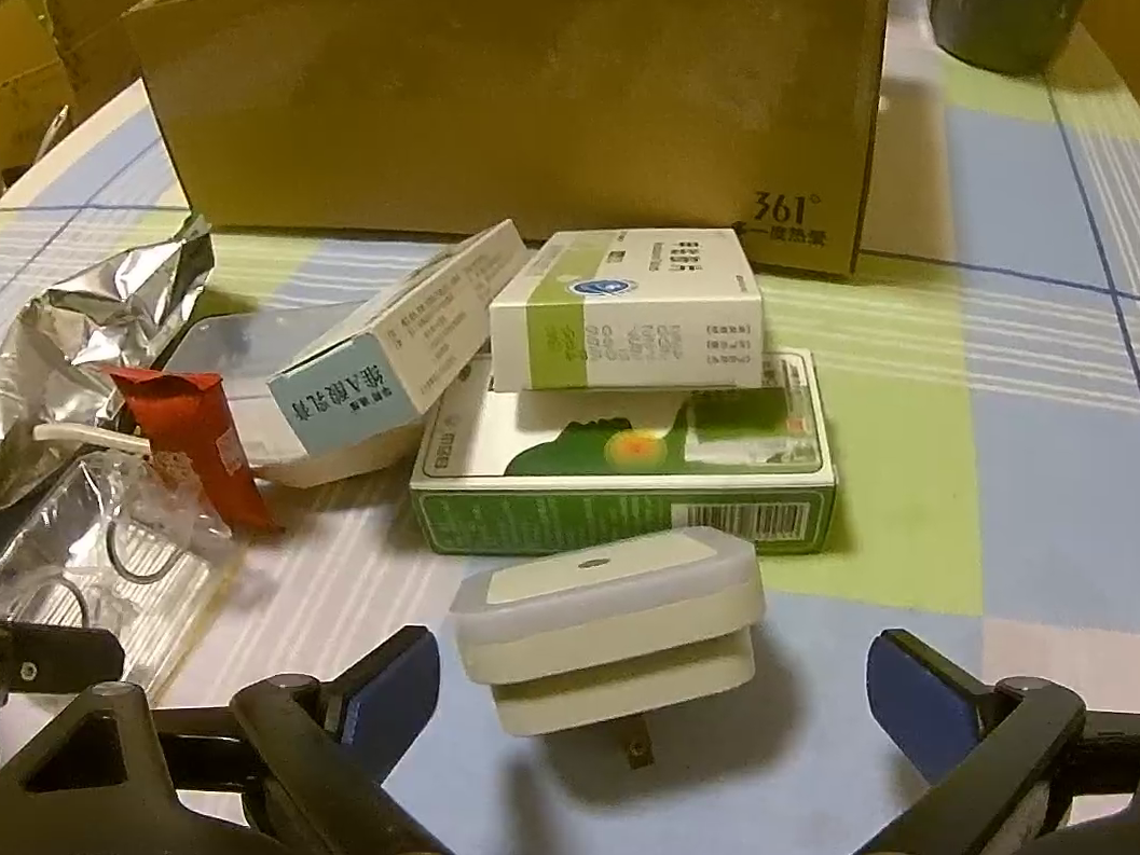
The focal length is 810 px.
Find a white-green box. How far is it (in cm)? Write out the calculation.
Pixel: (645, 306)
Endpoints: (491, 310), (761, 308)
Span in the image = √((761 − 491)² + (310 − 308)²) = 270 px
Physical span ≈ 7.0 cm
Depth = focal length × physical span ÷ span in the image = 810 × 7.0 ÷ 270 = 21.0 cm
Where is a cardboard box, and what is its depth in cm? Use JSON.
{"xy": [574, 49], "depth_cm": 26.1}
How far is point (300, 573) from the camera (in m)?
0.228
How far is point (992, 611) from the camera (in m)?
0.212
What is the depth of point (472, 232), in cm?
33.5
